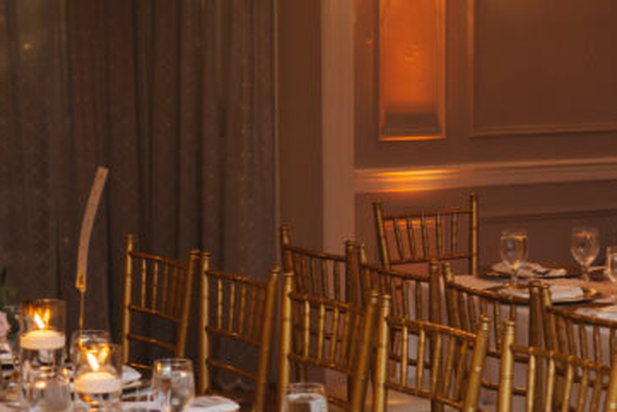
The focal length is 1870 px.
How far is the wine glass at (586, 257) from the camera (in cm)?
576.8
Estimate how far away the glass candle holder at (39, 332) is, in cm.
420.3
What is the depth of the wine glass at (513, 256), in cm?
598.0
